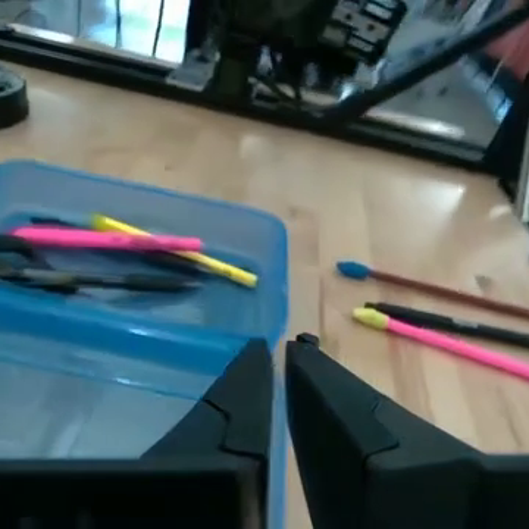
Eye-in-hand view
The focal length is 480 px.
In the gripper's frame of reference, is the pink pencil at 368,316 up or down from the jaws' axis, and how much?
It's 88 mm down in the gripper's frame.
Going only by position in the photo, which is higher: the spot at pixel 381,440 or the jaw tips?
The jaw tips are higher in the photo.
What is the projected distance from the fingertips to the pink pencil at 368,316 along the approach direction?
About 204 mm.
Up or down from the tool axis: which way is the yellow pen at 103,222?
You'd move down.
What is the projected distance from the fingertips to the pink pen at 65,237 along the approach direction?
About 218 mm.
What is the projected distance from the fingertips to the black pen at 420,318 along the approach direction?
About 214 mm.
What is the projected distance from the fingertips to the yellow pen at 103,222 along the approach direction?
About 243 mm.
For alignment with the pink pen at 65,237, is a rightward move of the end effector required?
no
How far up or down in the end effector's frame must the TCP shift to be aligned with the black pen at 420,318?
It's 94 mm down.
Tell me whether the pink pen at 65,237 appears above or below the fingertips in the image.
The pink pen at 65,237 appears above the fingertips in the image.
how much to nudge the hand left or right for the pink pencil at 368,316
It's 87 mm to the right.
